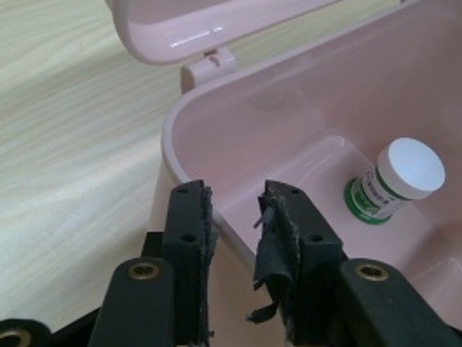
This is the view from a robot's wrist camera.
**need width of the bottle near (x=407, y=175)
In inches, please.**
1.2 in

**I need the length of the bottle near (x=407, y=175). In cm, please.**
6.7 cm

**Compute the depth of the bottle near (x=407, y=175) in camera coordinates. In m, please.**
0.231 m

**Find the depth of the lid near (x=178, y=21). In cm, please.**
13.7 cm

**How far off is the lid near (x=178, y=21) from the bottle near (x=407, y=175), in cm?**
17.2 cm

